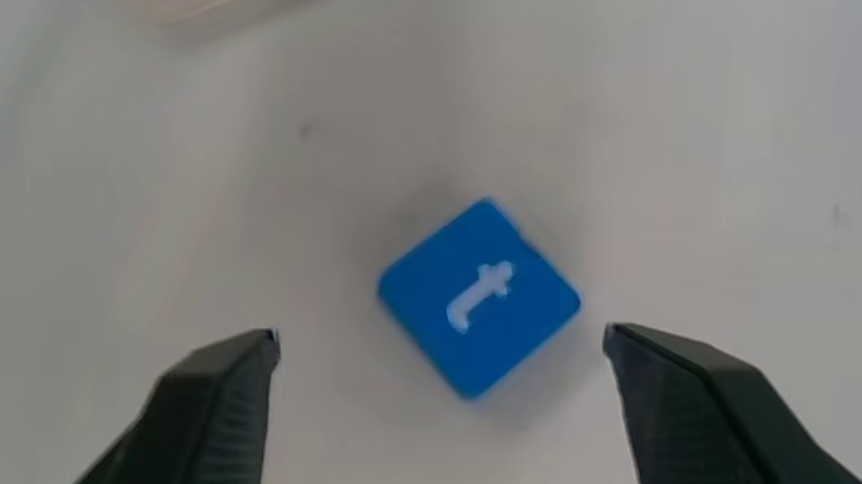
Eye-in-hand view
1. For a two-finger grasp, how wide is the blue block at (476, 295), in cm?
3.4 centimeters
